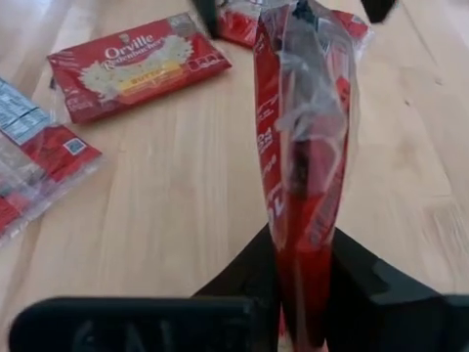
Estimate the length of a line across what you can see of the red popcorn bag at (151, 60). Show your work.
True span ≈ 14.6 cm
Opposite edges: (62, 91), (209, 41)
Apparent span = sqrt((209 - 62)^2 + (91 - 41)^2) = 155 px
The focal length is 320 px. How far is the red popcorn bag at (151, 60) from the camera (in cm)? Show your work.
Depth = focal length * true span / apparent span = 320 * 14.6 / 155 = 30.1 cm
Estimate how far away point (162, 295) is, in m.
0.21
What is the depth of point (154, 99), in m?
0.30
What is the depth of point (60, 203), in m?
0.24
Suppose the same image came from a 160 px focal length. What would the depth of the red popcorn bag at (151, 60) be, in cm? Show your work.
Depth = focal length * true span / apparent span = 160 * 14.6 / 155 = 15.1 cm
